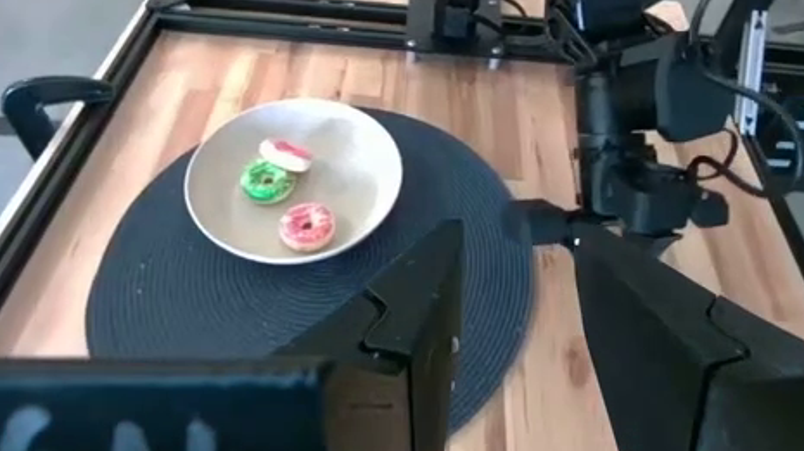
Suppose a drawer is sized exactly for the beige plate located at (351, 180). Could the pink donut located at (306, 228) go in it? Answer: yes
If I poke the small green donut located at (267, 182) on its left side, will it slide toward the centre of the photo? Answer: yes
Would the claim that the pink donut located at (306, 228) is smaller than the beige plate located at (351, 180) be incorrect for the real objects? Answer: no
